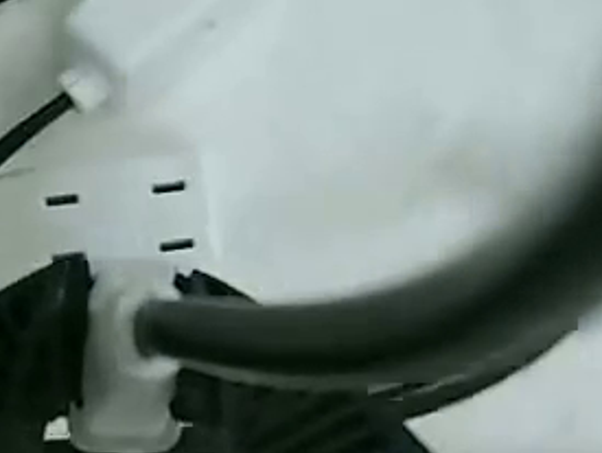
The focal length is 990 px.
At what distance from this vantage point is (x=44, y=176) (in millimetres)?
216

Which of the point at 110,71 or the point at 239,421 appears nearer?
the point at 239,421

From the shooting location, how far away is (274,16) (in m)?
0.234

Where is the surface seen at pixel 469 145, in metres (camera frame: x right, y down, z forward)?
(0.038, -0.019, 0.233)

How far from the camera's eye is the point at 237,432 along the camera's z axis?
0.103 m

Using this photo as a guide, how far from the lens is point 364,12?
0.237 meters

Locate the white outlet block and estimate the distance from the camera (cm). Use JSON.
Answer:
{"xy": [103, 206], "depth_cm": 21.7}

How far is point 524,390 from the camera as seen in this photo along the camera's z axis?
0.223 m

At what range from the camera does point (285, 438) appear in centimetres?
10.2

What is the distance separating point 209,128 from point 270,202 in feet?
0.073

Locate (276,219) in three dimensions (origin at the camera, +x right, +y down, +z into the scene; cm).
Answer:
(-0.5, -0.1, 22.4)

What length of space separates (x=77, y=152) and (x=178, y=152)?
0.076ft

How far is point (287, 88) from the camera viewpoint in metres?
0.231

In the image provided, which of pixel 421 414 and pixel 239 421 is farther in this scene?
pixel 421 414

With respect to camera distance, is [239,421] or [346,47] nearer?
[239,421]

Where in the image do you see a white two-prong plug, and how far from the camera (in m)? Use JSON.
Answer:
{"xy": [121, 375], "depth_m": 0.121}

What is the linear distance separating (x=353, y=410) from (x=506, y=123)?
5.60 inches

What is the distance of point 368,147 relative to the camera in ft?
0.755
